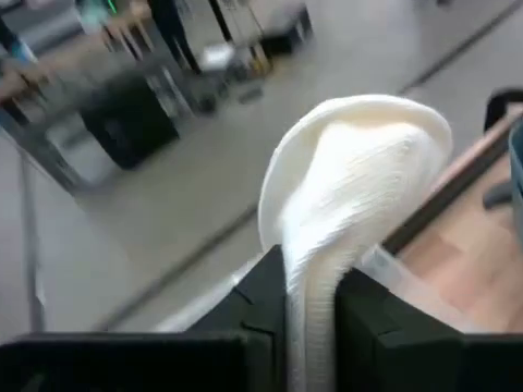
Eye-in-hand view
up or down, gripper frame, gripper line to the white cloth at column 353, row 186, how far -> Up by 2.8 cm
How far must I translate sideways so my jaws align with the white cloth at column 353, row 186? -> Right by 1.1 cm
